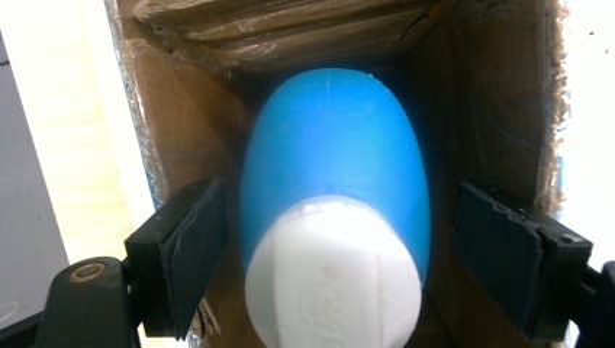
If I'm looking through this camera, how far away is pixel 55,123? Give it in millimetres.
276
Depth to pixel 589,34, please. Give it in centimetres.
22.2
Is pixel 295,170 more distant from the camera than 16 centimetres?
no
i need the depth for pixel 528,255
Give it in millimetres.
64
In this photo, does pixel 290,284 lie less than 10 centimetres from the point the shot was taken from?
yes
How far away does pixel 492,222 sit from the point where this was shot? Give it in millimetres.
75
